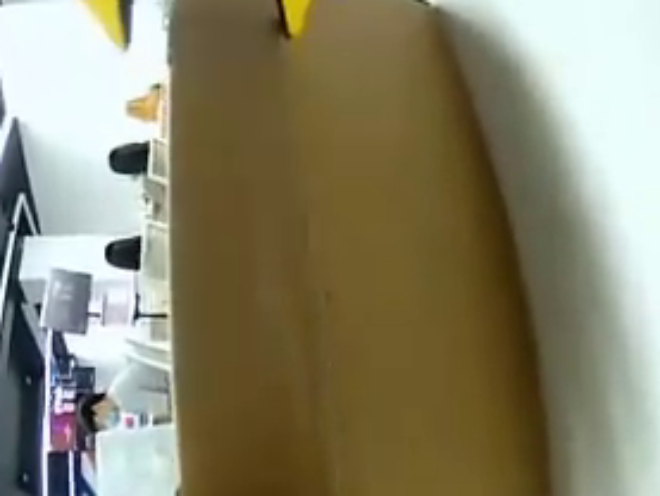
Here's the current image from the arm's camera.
[request] point 98,451 or point 191,222 nearer to camera
Tell me briefly.
[reply] Should be point 191,222.
[request] point 272,91 or point 127,332 nearer to camera
Tell me briefly.
[reply] Should be point 272,91.
[request] point 430,349 or point 75,89 nearer to camera
Tell me briefly.
[reply] Should be point 430,349.
[request] What depth would a depth sensor at the camera report for point 127,189? Roughly is fine. Tell me briefly.
[reply] About 535 centimetres.
[request] Please compute the straight-line distance between point 127,332 and point 98,451. Roughly is fine. Tell me briefly.
[reply] ~250 centimetres
